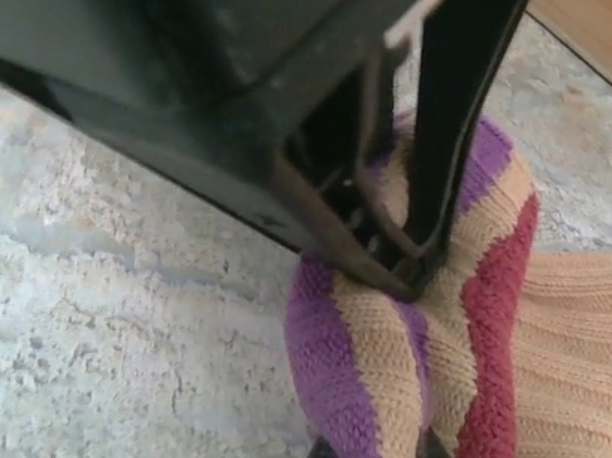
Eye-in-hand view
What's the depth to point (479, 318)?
103 mm
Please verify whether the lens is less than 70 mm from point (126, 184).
No
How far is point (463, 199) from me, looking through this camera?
111 mm
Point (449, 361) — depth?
97 mm
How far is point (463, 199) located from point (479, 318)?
23 mm
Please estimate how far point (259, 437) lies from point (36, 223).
65 mm
